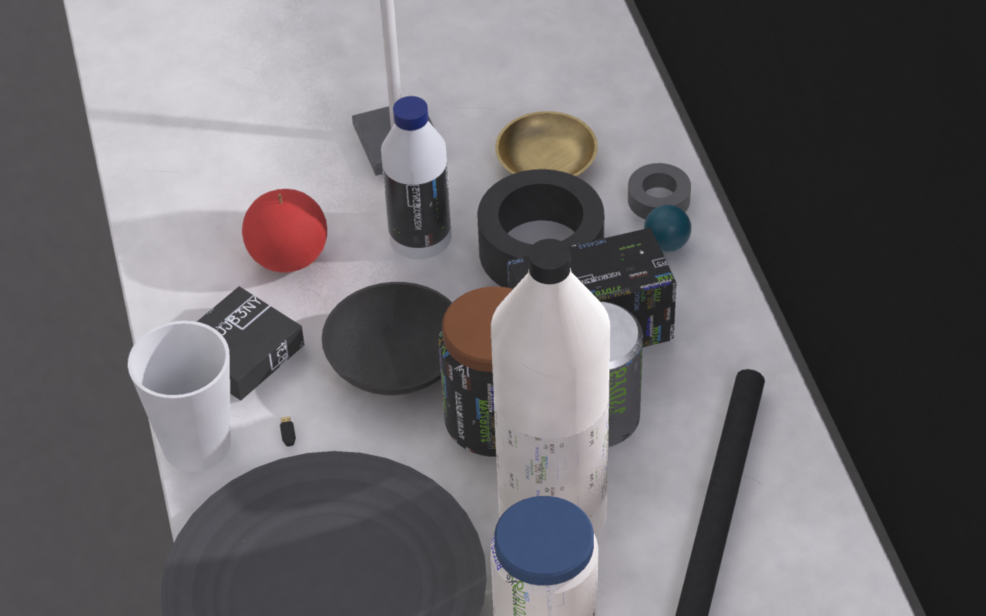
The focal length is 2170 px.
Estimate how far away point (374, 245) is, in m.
1.983
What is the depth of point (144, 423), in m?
2.745
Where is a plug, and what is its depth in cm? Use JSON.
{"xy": [287, 431], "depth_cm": 183.2}
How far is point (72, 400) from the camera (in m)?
2.773
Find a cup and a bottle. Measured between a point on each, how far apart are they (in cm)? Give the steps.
Cup: at (183, 370), depth ≈ 181.1 cm
Bottle: at (416, 182), depth ≈ 189.7 cm
Offset in the image plane ≈ 25.0 cm
Depth offset = 189.7 - 181.1 = 8.6 cm
Total distance = sqrt(offset in the image plane^2 + depth offset^2) = sqrt(25.0^2 + 8.6^2) = 26.4 cm
